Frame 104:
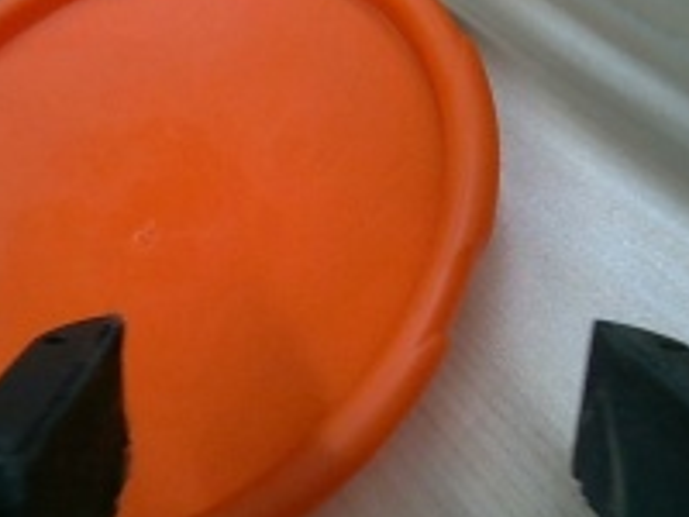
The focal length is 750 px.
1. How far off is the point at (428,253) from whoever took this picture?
about 5in
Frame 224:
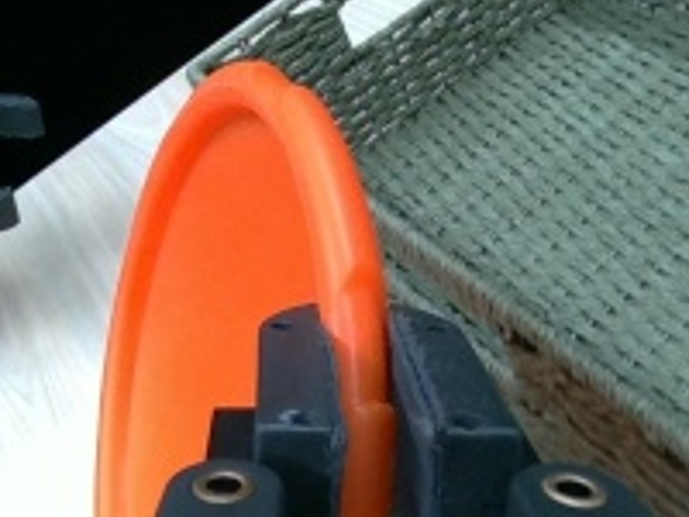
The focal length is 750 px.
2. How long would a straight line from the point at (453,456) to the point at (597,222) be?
about 13in
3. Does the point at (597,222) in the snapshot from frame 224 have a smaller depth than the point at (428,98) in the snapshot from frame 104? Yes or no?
no
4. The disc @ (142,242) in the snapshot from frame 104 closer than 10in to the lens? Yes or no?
yes
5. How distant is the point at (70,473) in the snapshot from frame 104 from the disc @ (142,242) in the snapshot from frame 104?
about 4in
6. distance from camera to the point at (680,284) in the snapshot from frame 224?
about 14in
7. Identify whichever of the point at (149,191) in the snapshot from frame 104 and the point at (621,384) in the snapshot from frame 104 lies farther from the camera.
the point at (149,191) in the snapshot from frame 104
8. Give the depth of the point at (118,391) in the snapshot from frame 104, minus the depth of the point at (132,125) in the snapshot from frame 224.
-20in
